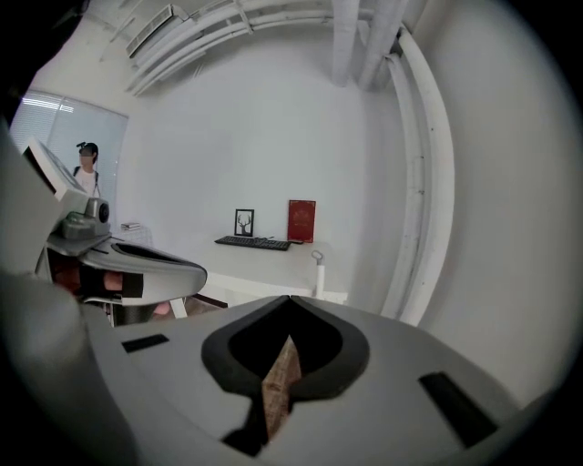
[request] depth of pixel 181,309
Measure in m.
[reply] Pixel 181,309 sits 0.488 meters from the camera.
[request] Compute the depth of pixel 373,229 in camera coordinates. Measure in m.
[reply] The camera sees pixel 373,229 at a depth of 0.830 meters.
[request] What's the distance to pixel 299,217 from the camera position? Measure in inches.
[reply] The distance from the camera to pixel 299,217 is 34.6 inches.
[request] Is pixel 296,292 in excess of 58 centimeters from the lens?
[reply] no
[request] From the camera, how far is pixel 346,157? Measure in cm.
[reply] From the lens, pixel 346,157 is about 80.4 centimeters away.
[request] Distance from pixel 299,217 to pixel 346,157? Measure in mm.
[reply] Pixel 299,217 lies at a distance from pixel 346,157 of about 507 millimeters.
